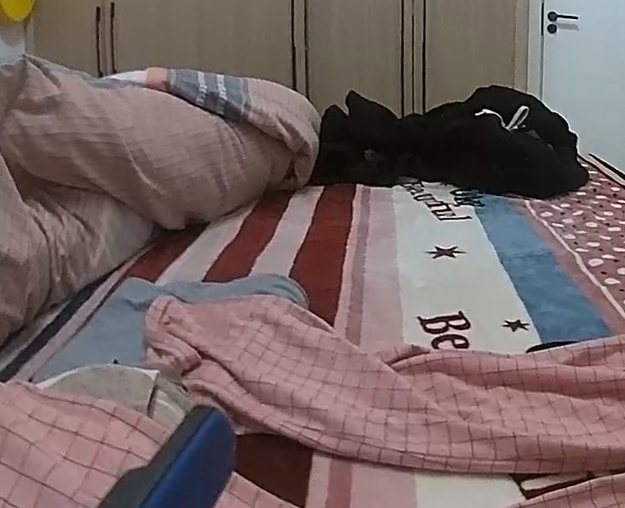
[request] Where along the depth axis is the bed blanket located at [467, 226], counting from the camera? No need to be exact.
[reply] 840 mm.
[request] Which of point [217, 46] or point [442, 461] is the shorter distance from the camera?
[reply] Point [442, 461].
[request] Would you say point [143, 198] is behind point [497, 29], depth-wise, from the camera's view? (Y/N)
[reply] N.
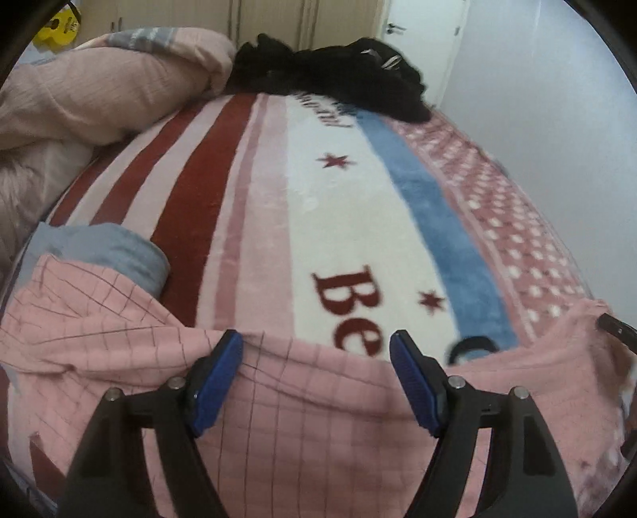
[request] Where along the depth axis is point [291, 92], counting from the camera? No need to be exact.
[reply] 542 mm.
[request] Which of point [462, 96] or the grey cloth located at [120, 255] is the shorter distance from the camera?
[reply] The grey cloth located at [120, 255].
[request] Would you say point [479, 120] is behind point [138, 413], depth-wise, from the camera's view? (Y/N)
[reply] Y.
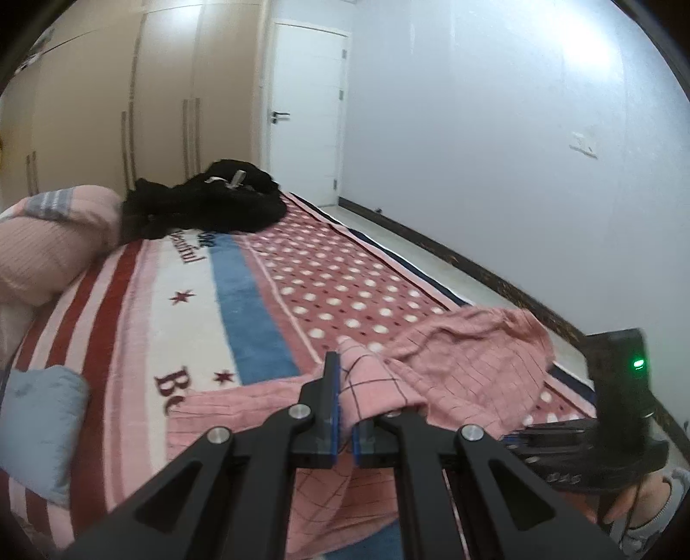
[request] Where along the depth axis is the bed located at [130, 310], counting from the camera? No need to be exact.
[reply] 392 mm.
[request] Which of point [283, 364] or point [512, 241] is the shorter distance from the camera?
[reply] Point [283, 364].
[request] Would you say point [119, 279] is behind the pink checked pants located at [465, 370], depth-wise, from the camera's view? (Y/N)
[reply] Y.
